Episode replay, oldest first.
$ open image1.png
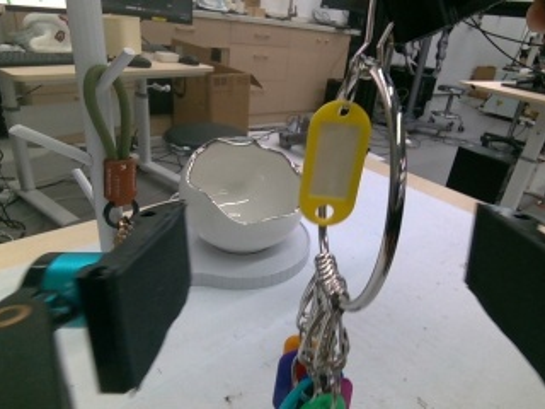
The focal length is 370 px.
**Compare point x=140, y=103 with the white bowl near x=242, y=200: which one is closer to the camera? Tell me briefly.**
The white bowl near x=242, y=200, it seems.

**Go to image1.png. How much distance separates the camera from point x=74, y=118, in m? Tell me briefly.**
Around 1.79 metres.

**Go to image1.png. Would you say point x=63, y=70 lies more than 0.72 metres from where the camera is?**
Yes

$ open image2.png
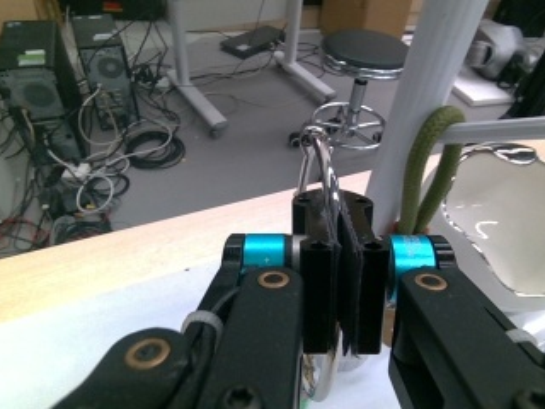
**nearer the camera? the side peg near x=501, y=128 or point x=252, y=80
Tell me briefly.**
the side peg near x=501, y=128

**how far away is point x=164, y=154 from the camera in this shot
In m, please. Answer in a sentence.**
I'd estimate 1.46 metres.

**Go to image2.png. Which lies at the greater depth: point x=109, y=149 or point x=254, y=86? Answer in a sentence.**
Point x=254, y=86 is the more distant one.

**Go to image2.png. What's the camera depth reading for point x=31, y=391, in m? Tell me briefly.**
0.25 metres.

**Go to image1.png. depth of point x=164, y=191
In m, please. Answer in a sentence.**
The camera is 1.95 metres from point x=164, y=191.

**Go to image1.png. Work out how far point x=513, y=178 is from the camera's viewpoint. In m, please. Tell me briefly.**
Around 1.92 metres.

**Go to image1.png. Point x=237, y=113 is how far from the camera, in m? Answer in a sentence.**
Its depth is about 2.41 metres.

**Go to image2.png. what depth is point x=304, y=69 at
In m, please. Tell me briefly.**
Maybe 1.93 metres.

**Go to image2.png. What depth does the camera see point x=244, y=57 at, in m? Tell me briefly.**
Around 2.10 metres.

